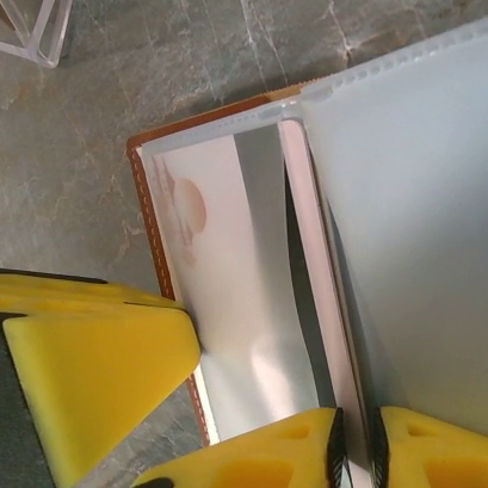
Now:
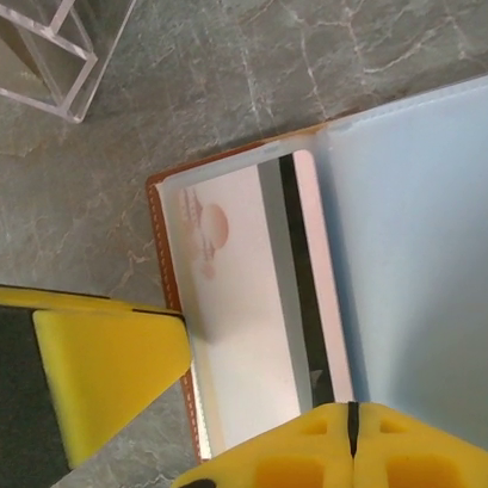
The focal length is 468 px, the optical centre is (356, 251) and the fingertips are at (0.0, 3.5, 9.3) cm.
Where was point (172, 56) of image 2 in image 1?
out of view
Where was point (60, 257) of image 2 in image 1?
[56, 223]
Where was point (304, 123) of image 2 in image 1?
[318, 58]
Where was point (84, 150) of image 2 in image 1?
[64, 101]
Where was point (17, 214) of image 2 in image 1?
[10, 174]
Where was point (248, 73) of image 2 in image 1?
out of view
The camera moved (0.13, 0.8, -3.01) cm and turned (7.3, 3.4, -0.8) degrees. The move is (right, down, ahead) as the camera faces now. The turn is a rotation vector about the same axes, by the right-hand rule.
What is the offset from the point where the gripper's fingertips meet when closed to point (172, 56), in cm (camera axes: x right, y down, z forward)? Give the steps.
Same point in image 1: out of view, so can't triangulate
Estimated depth ≈ 14.5 cm
Right of the camera = (x - centre x) · depth / focal length = (172 - 356) · 14.5 / 468 = -5.7 cm
Down from the camera = (y - centre y) · depth / focal length = (56 - 251) · 14.5 / 468 = -6.0 cm
From the fingertips = (right, down, depth) - fingertips = (-5.7, -6.0, 14.5) - (0.0, 3.5, 9.3) = (-5.7, -9.5, 5.2) cm
Between the fingers? no
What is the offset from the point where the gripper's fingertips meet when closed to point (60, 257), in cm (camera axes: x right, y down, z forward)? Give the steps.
Same point in image 1: (56, 223)
Lens distortion: small
With the camera's turn undone = (56, 223) rotated by (-7.3, -3.4, 0.8) degrees = (15, 278)
Parallax in x = 15 - 60 = -45 px
Pixels from centre = 15 - 356 = -341 px
Depth = (focal length · move right - pixels from centre · move ahead) / parallax = (468 · 0.13 - (-341) · (-3.01)) / (-45) = (60.84 - 1026.41) / (-45) = -965.57 / (-45) = 21.5 cm
Right of the camera ≈ -13.8 cm
Down from the camera ≈ 0.3 cm
From the fingertips = (right, down, depth) - fingertips = (-13.8, 0.3, 21.5) - (0.0, 3.5, 9.3) = (-13.8, -3.2, 12.2) cm
Between the fingers? no
